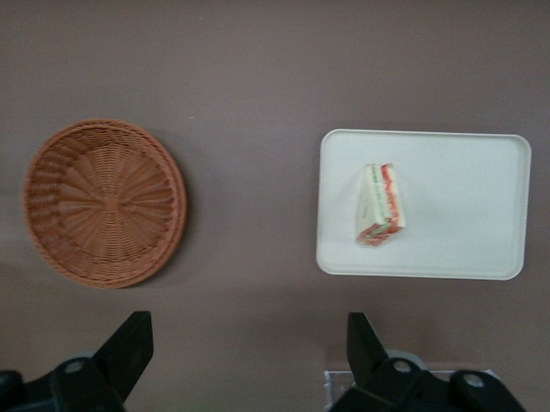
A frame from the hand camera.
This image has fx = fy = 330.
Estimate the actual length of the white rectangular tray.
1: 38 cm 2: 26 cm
1

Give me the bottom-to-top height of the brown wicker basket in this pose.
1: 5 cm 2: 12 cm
1

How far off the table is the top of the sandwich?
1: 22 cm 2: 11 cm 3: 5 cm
2

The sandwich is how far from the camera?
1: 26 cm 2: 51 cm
2

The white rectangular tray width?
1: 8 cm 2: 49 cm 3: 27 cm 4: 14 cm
3

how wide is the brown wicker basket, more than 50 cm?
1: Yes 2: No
2

